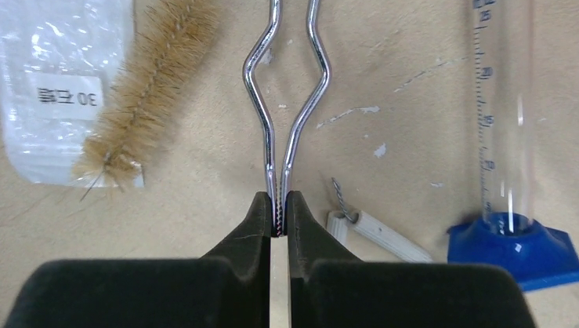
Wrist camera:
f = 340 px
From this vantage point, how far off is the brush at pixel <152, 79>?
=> ~14.6 cm
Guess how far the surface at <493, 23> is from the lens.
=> ~15.1 cm
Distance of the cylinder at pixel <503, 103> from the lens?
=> ~16.4 cm
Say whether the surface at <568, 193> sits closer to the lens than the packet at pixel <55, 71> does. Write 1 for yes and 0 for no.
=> 0
